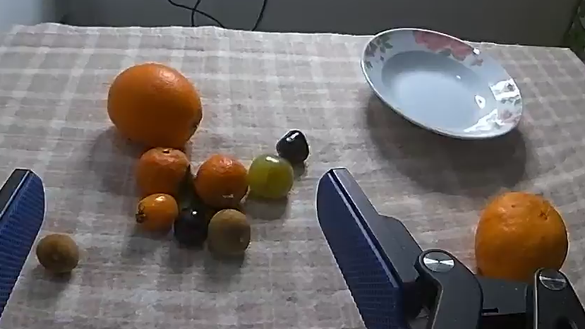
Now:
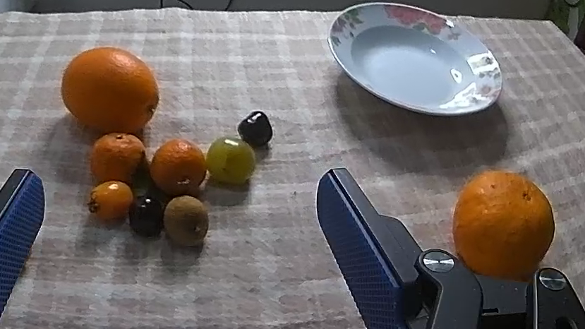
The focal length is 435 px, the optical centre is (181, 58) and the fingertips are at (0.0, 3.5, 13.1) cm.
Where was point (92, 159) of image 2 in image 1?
[139, 171]
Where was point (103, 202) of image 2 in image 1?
[150, 213]
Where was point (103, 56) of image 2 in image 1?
[150, 73]
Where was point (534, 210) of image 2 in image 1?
[550, 228]
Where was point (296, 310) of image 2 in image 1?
[330, 318]
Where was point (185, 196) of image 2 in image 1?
[230, 209]
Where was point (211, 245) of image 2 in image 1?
[252, 256]
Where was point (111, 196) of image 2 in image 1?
[157, 208]
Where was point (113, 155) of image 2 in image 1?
[161, 169]
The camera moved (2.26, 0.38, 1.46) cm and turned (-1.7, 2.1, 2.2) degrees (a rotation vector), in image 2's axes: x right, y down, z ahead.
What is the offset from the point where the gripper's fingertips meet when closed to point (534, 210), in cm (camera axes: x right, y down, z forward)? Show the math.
Match in image 1: (550, 228)
Lens distortion: too large to triangulate
Estimated depth ≈ 18.2 cm
Right of the camera ≈ 20.9 cm
Down from the camera ≈ 9.0 cm
Offset = (right, down, depth) - fingertips = (20.9, 9.0, 18.2) - (0.0, 3.5, 13.1) = (20.9, 5.5, 5.1) cm
Is that point where the fingertips would close? no
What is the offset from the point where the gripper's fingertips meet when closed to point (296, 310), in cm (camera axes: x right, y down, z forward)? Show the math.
Match in image 1: (330, 318)
Lens distortion: too large to triangulate
Estimated depth ≈ 20.9 cm
Right of the camera ≈ 6.5 cm
Down from the camera ≈ 14.2 cm
Offset = (right, down, depth) - fingertips = (6.5, 14.2, 20.9) - (0.0, 3.5, 13.1) = (6.5, 10.7, 7.8) cm
Is that point where the fingertips would close? no
